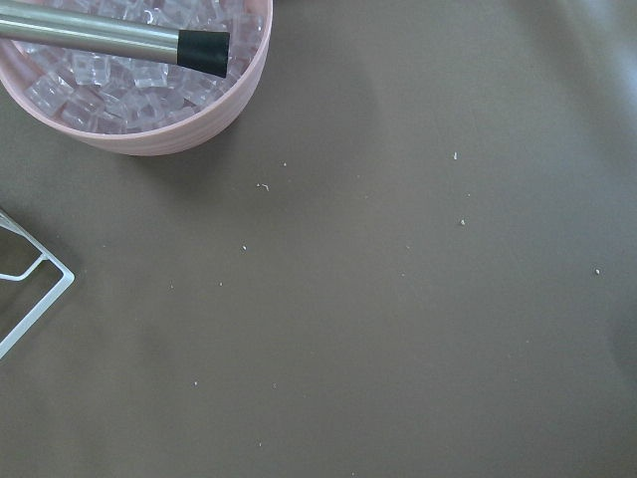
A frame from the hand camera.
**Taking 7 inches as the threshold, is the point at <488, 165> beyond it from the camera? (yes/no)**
Yes.

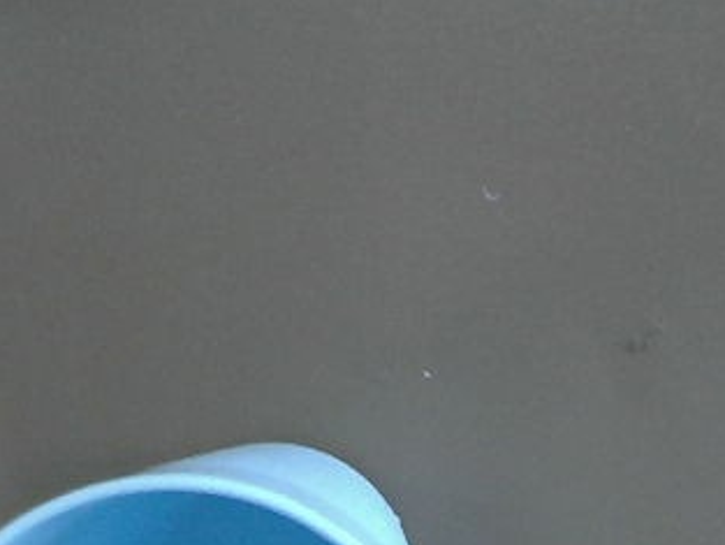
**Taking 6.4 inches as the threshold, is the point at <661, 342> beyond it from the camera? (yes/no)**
Yes.

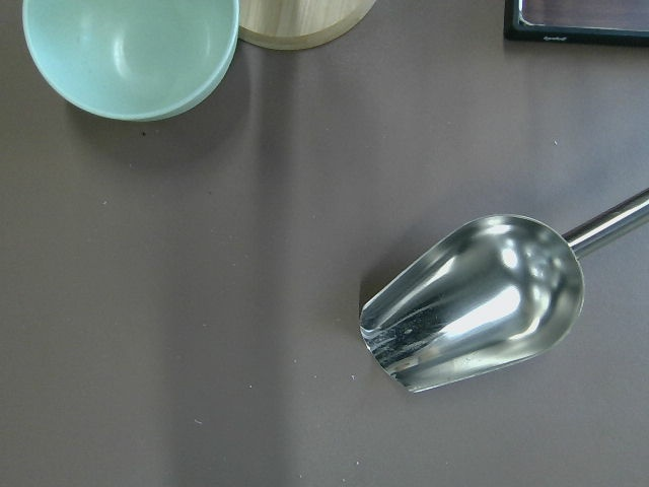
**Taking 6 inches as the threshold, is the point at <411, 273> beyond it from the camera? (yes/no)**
Yes.

